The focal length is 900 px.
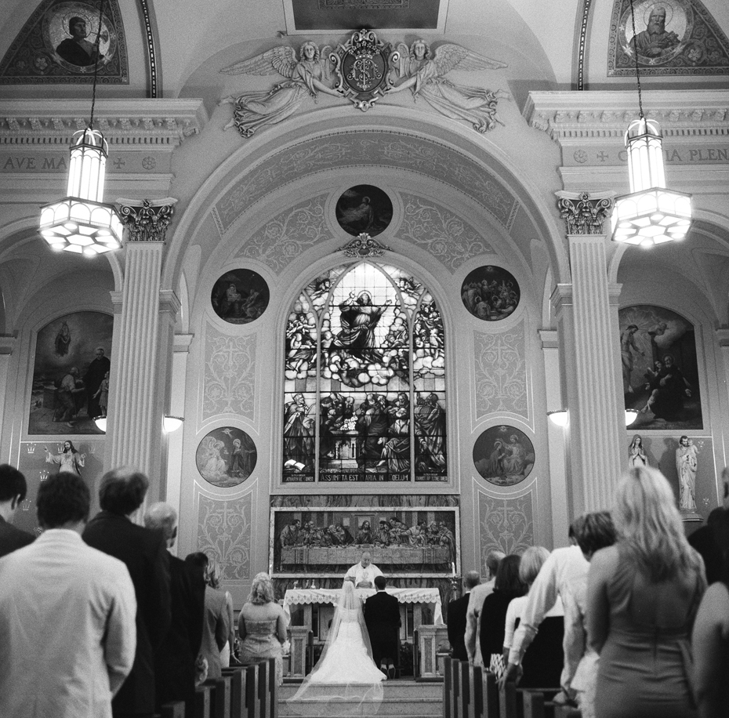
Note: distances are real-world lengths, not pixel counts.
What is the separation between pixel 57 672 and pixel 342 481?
481 inches

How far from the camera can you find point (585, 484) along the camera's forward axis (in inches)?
450

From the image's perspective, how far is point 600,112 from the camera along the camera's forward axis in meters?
12.6

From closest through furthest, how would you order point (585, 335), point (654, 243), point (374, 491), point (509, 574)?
point (509, 574) < point (654, 243) < point (585, 335) < point (374, 491)

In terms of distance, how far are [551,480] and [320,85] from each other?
7.31 meters

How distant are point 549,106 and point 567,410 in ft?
14.0

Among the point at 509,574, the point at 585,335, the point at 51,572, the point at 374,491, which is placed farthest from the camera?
the point at 374,491

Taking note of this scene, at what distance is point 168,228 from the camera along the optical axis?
1260 centimetres

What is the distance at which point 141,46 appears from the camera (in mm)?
12883

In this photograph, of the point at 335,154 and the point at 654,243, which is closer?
the point at 654,243

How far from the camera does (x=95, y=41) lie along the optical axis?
1285cm

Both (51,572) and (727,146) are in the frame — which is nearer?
(51,572)

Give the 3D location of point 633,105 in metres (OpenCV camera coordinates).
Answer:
(3.72, -3.51, 12.48)

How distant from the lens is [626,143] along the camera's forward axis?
9.18 meters

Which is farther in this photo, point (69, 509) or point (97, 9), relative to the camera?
point (97, 9)

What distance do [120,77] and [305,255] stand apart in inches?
185

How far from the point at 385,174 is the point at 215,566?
10409mm

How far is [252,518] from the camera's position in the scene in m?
15.0

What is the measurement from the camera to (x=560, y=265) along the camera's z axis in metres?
12.4

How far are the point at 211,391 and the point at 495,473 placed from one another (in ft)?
16.7

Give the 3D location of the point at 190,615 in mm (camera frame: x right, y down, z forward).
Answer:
(-930, 1375, 4832)

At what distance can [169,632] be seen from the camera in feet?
15.3

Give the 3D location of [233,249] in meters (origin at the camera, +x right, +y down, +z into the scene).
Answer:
(-2.35, -1.97, 16.23)
